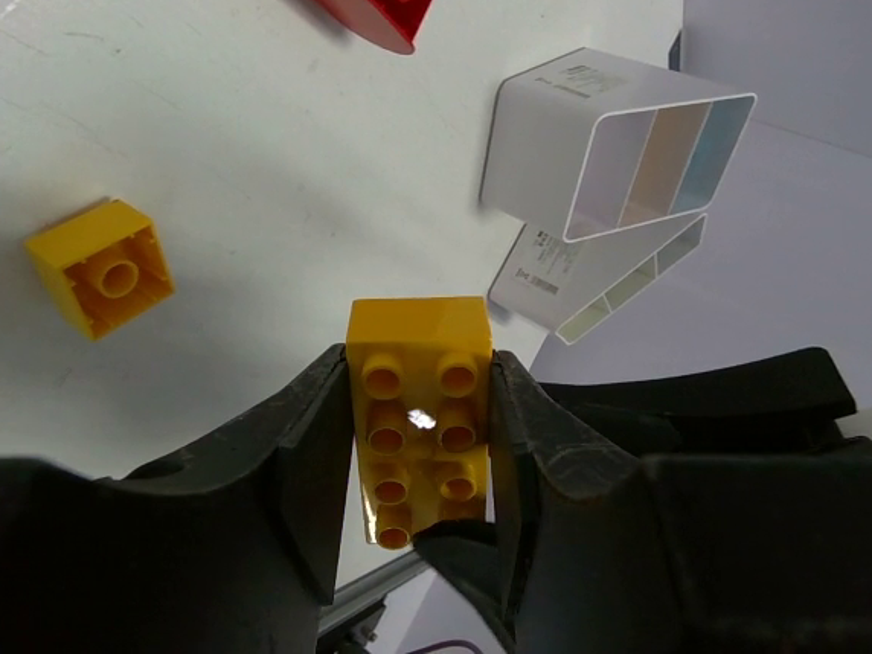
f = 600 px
In the picture, is the small yellow square brick at column 102, row 267 further left or further right than the yellow two-by-four brick at column 421, row 413?
a: right
b: left
b
With respect to the picture, does the yellow two-by-four brick at column 421, row 413 head down or up to reach the small yellow square brick at column 102, row 267?
a: down
b: up
b
